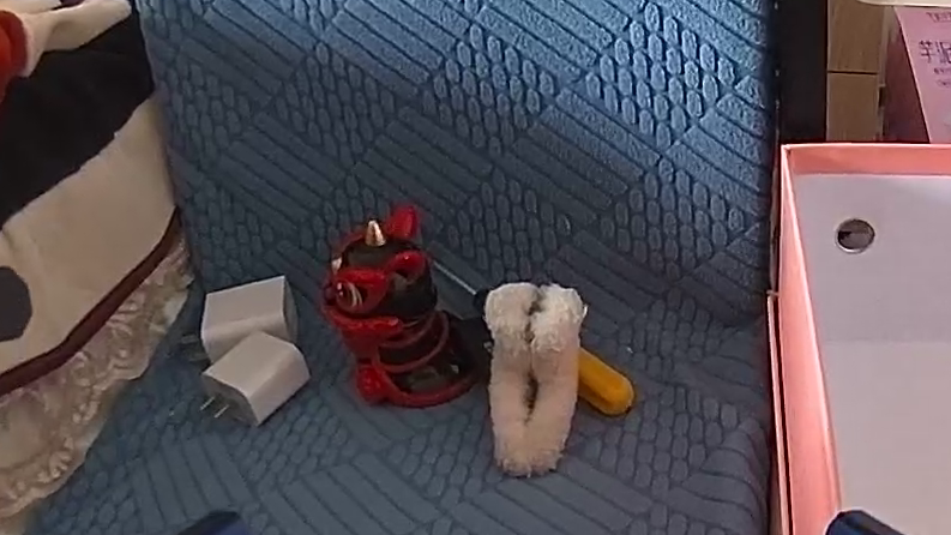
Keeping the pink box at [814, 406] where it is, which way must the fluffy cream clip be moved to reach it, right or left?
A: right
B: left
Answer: A
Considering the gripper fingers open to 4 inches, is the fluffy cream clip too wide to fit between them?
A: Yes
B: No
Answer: B
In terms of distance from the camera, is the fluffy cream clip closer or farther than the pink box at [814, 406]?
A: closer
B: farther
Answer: B
